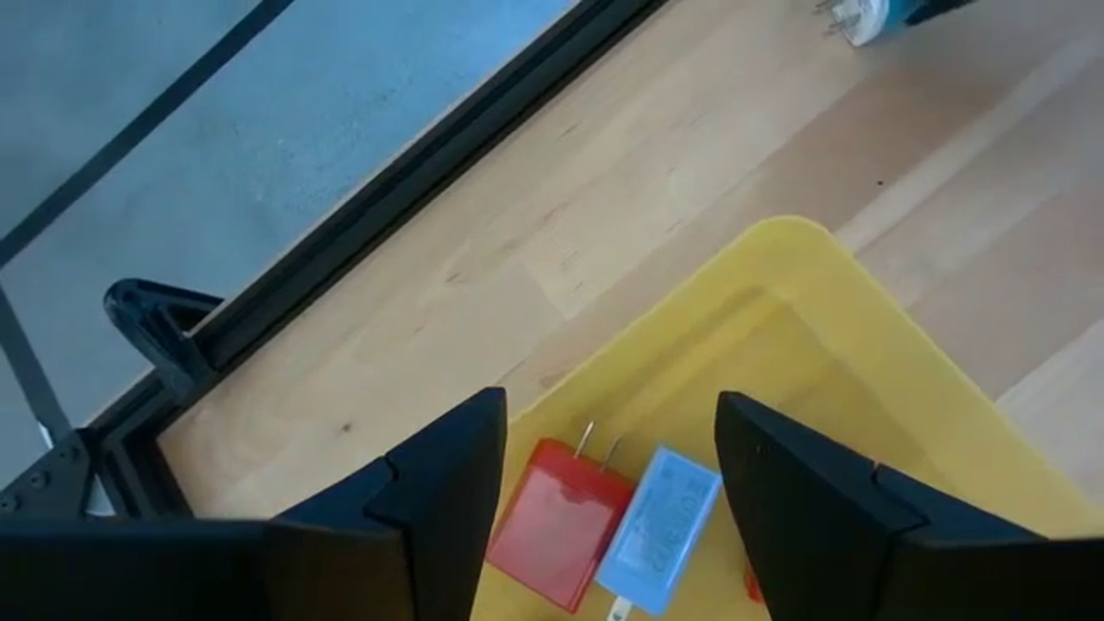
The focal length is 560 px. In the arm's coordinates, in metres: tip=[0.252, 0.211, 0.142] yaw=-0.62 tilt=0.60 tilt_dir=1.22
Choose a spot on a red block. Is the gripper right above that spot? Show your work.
Red block: at (556, 521)
Going straight down, the gripper lands at: (641, 432)
Offset right in the image ≈ -0.034 m
Offset up in the image ≈ -0.037 m
Image right, in the arm's axes = (cos(yaw), sin(yaw)) = (cos(-0.62), sin(-0.62)) = (0.814, -0.581)
Image up, in the arm's axes = (-sin(yaw), cos(yaw)) = (0.581, 0.814)
Move = offset right × image right + offset up × image up = -0.034 × (0.814, -0.581) + (-0.037) × (0.581, 0.814) = (-0.049, -0.010) m
Target = tip + move = (0.252, 0.211) + (-0.049, -0.010) = (0.203, 0.201) m
Length of the move = √((-0.049)² + (-0.010)²) = 0.050 m
Lined up (within 0.02 m)? 0.050 ≥ 0.02, so no
